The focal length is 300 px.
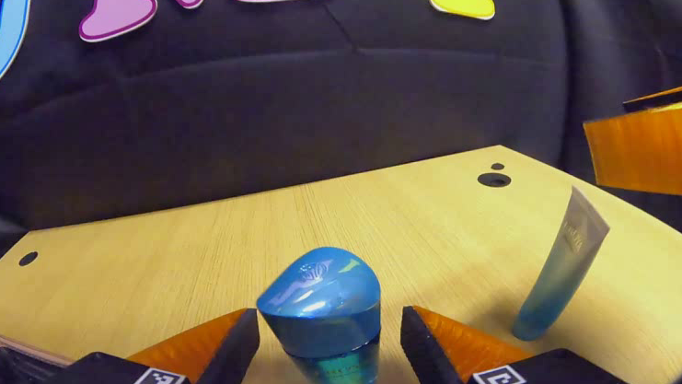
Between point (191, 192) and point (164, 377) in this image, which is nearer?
point (164, 377)

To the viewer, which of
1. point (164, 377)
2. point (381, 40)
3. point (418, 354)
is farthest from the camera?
point (381, 40)

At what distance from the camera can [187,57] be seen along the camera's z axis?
1.014 ft

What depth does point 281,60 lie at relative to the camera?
0.351 meters

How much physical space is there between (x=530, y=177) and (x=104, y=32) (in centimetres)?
67.1

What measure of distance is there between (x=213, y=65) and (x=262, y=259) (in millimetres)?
284

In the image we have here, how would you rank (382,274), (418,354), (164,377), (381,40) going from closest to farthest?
1. (164,377)
2. (418,354)
3. (382,274)
4. (381,40)

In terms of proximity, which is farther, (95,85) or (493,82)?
(493,82)

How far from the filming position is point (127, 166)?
37.5 centimetres

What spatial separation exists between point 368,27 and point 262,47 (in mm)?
150

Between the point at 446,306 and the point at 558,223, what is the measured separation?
20.3 centimetres

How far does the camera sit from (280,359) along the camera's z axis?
0.595 feet

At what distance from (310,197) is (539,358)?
38.0 cm

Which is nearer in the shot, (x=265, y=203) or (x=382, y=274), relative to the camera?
(x=382, y=274)

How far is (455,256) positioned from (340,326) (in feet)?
0.700

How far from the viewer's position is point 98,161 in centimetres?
35.2

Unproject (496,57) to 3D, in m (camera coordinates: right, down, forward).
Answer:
(0.284, -0.270, 0.426)

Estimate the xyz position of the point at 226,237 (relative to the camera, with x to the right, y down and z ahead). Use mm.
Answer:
(-146, 67, 354)

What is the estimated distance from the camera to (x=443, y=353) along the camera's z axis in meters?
0.092

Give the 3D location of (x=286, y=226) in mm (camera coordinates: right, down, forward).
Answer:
(-68, 49, 362)

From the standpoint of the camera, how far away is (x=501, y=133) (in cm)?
51.3

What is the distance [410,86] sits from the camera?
0.418 metres

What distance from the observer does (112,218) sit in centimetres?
43.0
